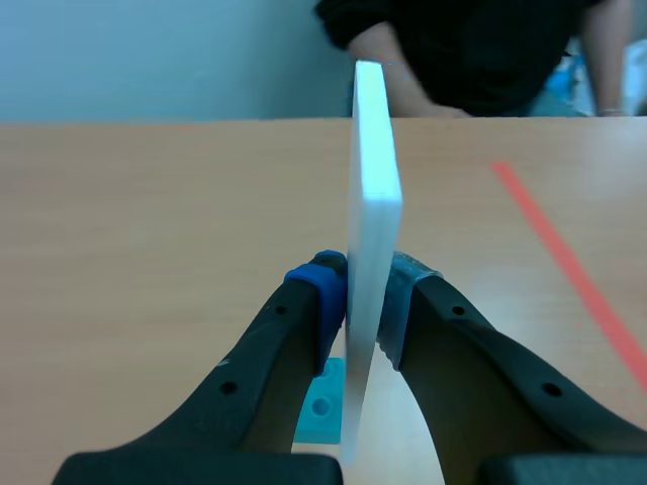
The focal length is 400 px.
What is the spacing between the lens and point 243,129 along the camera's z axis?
41.0cm

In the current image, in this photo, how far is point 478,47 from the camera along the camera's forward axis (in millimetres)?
624

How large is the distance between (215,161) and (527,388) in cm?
35.8

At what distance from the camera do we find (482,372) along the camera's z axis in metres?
0.070

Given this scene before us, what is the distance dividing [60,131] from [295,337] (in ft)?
1.401

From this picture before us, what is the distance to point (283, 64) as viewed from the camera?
731 millimetres

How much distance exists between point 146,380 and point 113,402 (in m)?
0.020

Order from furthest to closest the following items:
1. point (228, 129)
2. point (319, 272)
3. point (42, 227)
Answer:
point (228, 129), point (42, 227), point (319, 272)

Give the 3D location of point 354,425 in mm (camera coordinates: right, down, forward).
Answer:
(8, 52, 118)

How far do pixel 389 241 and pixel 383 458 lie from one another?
18.6cm

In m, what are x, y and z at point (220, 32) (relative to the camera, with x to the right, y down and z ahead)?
(-0.179, -0.369, 0.666)

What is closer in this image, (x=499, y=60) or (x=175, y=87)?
(x=499, y=60)

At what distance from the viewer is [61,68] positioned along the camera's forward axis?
0.632 metres

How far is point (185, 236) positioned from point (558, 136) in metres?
0.409

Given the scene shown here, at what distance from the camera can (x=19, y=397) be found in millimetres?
223

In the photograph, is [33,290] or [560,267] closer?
[33,290]

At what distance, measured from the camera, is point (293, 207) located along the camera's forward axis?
0.339 meters

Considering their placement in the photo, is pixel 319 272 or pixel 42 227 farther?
pixel 42 227

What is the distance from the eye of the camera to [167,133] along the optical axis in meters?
0.398

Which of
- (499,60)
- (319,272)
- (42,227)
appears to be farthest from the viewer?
(499,60)

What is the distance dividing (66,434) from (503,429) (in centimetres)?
23.6

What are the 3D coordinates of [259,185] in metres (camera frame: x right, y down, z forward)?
(-0.060, -0.058, 0.355)

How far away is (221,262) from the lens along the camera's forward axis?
29.6 centimetres
